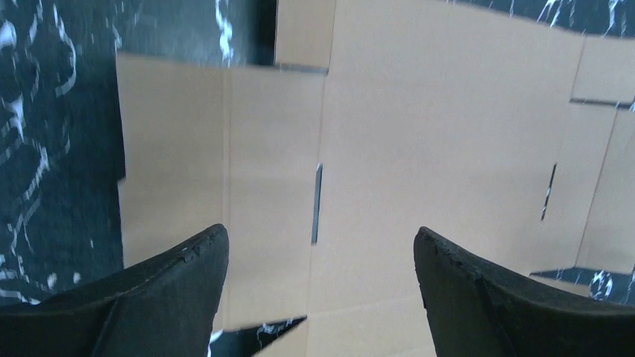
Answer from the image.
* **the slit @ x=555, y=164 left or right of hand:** Right.
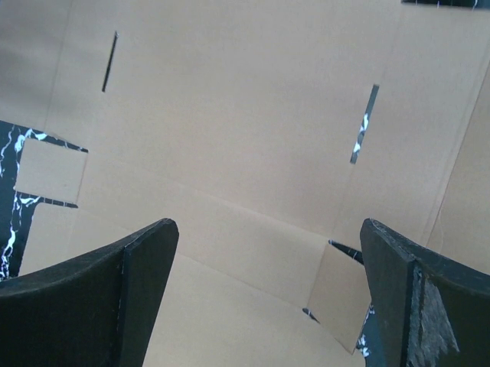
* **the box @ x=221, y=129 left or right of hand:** Left.
